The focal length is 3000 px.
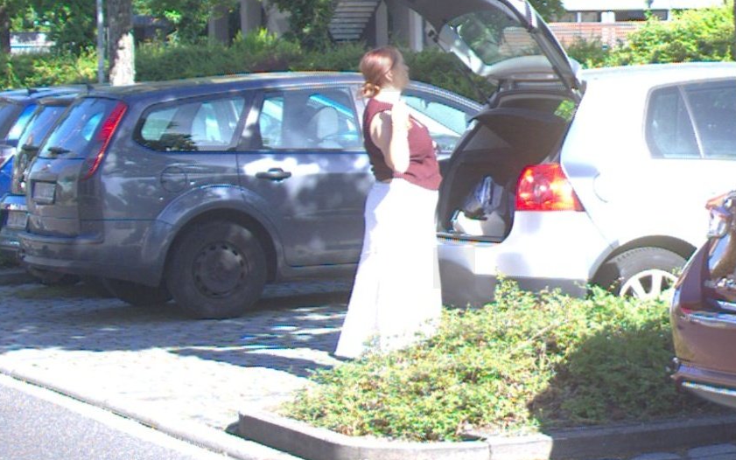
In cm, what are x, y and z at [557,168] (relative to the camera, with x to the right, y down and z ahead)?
(91, -29, 1433)

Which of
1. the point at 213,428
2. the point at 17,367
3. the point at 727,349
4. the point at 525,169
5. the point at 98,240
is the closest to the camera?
the point at 727,349

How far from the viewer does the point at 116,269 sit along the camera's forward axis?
1862 centimetres

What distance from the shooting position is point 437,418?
12.2 metres

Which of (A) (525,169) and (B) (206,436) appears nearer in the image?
(B) (206,436)

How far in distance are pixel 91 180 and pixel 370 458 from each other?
7.47 metres

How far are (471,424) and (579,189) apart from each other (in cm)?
251

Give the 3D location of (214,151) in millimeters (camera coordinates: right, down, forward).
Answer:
(-985, -502, 19386)

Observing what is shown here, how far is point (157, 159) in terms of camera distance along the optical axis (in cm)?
1868

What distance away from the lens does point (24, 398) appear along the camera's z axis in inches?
620

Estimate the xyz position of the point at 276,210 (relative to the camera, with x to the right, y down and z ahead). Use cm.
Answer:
(-57, -12, 1879)

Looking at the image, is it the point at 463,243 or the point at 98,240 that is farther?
the point at 98,240

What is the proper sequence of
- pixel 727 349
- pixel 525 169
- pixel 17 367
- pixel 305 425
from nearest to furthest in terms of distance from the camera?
pixel 727 349, pixel 305 425, pixel 525 169, pixel 17 367

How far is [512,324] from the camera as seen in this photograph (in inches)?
495

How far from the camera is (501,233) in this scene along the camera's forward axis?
15.0 m

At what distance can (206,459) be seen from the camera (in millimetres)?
13046

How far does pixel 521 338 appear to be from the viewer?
12487mm

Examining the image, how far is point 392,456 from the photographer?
1182 centimetres

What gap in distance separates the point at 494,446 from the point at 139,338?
6.72 meters

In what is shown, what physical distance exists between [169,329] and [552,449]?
300 inches

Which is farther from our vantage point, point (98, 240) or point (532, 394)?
point (98, 240)

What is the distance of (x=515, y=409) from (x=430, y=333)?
639 mm

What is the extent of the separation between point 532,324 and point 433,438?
0.77 metres
